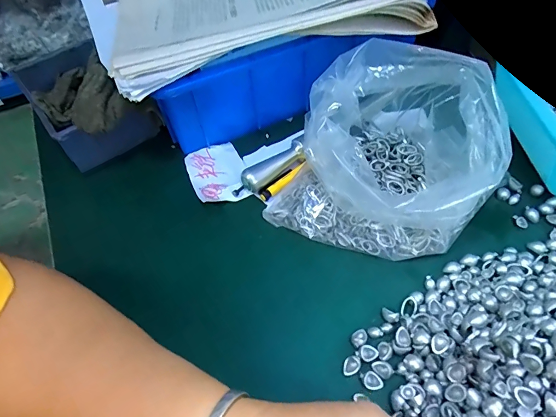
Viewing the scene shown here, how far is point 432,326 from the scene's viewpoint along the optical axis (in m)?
0.251

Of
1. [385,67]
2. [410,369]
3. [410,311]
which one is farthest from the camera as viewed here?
[385,67]

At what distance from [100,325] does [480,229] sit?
0.278 m

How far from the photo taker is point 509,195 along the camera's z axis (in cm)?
32.6

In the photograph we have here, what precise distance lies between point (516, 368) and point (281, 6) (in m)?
0.306

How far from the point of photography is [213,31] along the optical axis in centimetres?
32.5

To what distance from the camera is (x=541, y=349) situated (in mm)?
217

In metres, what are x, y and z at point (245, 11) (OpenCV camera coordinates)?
(-0.027, -0.164, 0.329)

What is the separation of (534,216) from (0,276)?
0.371m

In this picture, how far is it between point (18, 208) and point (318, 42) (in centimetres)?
152.8

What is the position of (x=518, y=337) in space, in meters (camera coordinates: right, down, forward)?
(0.137, 0.074, 0.225)

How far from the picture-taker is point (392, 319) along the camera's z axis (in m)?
0.267

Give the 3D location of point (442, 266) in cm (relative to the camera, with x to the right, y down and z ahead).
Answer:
(12.2, 4.3, 29.1)

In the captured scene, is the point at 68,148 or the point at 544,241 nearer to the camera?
the point at 544,241

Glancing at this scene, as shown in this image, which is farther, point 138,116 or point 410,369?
point 138,116

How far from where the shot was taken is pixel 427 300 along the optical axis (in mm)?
276

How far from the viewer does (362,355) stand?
0.254 meters

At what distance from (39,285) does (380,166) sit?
254 millimetres

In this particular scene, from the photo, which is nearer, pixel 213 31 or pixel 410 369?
pixel 410 369

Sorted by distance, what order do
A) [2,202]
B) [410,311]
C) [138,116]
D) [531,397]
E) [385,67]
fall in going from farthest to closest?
[2,202] > [138,116] > [385,67] > [410,311] > [531,397]

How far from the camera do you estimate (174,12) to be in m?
0.365

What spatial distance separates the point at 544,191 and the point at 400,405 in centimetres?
21.7

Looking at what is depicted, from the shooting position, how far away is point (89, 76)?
1.138 feet
